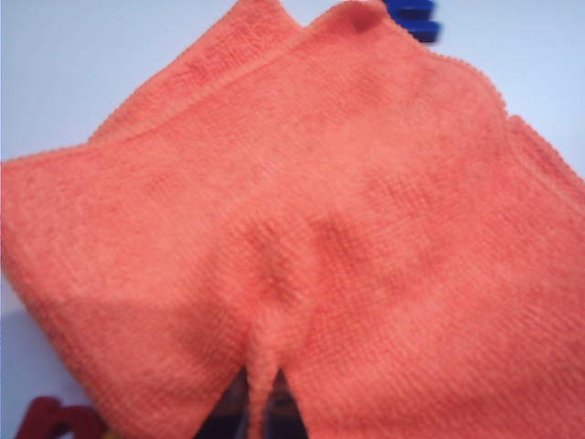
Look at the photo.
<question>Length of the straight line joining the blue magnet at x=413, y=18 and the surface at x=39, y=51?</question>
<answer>6.0 in</answer>
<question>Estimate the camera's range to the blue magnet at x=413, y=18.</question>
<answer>7.0 in</answer>
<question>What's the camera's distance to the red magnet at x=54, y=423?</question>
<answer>4.3 in</answer>
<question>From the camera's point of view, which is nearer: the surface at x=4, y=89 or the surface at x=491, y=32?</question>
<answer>The surface at x=4, y=89</answer>
